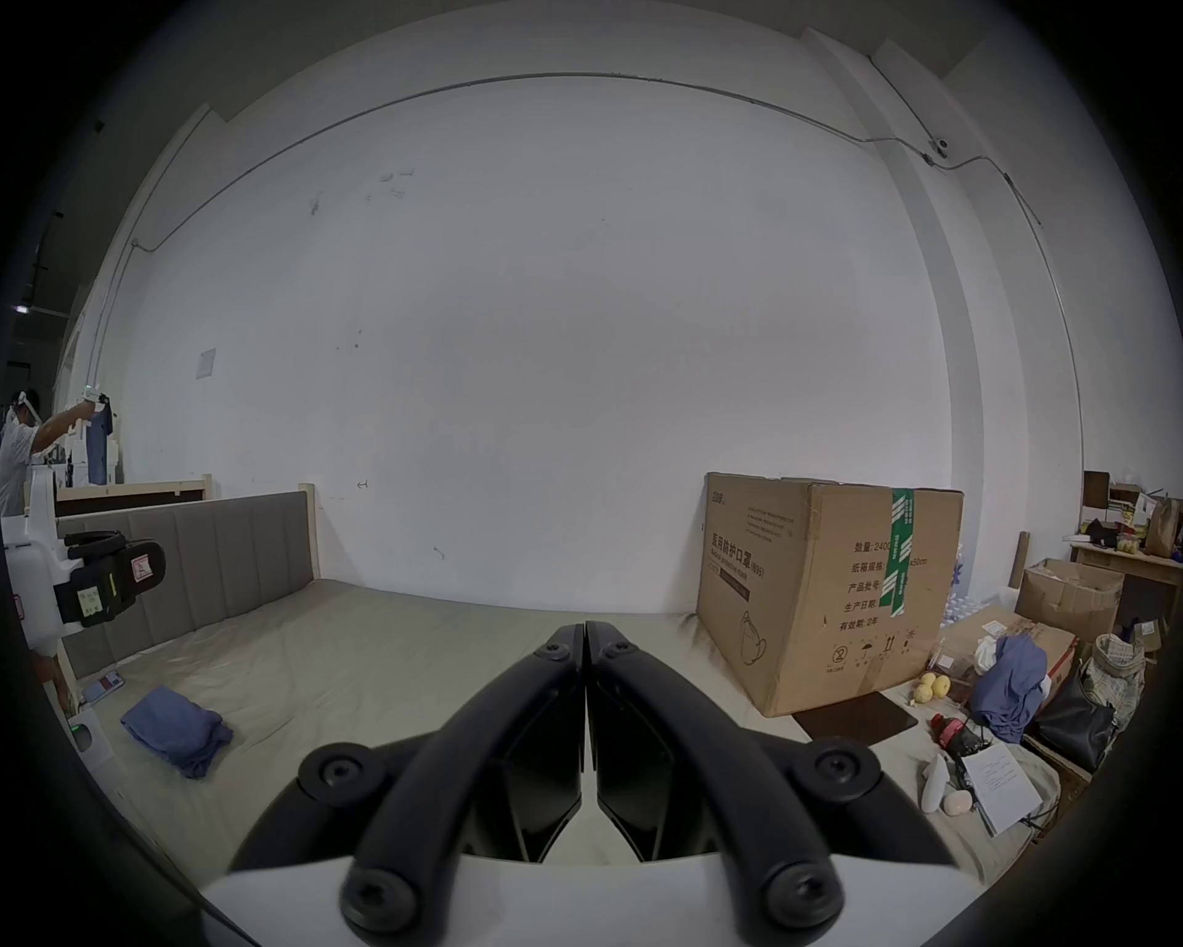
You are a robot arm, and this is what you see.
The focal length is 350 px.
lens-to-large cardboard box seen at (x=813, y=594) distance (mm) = 549
